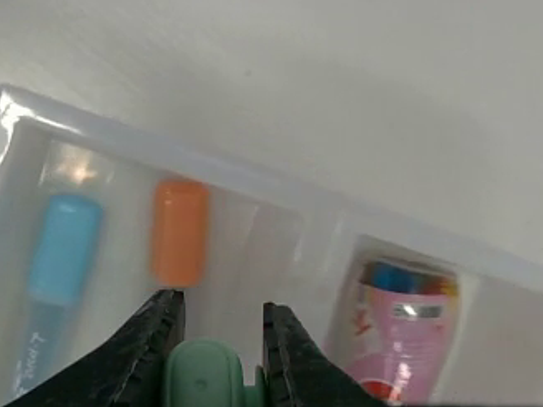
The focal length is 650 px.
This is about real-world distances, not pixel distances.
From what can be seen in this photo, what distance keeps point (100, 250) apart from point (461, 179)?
178 mm

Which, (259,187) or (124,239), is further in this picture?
(124,239)

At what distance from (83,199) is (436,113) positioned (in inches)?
6.77

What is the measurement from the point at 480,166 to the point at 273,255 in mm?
114

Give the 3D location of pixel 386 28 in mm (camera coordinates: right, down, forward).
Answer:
(54, -82, 314)

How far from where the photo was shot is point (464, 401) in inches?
12.22

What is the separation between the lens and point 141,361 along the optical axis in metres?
0.10

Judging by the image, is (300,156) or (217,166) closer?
(217,166)

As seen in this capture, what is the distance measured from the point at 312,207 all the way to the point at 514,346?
126 mm

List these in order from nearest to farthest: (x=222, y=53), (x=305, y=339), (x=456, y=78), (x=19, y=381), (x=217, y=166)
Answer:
(x=305, y=339)
(x=217, y=166)
(x=19, y=381)
(x=222, y=53)
(x=456, y=78)

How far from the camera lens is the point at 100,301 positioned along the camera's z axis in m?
0.29

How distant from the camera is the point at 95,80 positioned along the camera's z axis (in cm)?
28.7

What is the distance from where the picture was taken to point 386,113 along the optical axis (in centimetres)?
31.6

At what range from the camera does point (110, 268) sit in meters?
0.29

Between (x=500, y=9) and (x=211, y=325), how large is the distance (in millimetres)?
208

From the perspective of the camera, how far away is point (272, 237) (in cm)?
30.2

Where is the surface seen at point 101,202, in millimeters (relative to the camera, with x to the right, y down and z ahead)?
(-76, 0, 288)

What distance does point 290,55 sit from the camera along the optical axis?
0.30 metres

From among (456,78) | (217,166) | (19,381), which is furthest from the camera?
(456,78)

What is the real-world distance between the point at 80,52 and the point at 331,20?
116mm

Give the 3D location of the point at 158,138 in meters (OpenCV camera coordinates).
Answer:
(-0.038, -0.022, 0.219)

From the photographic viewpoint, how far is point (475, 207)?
329 millimetres

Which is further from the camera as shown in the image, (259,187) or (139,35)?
(139,35)
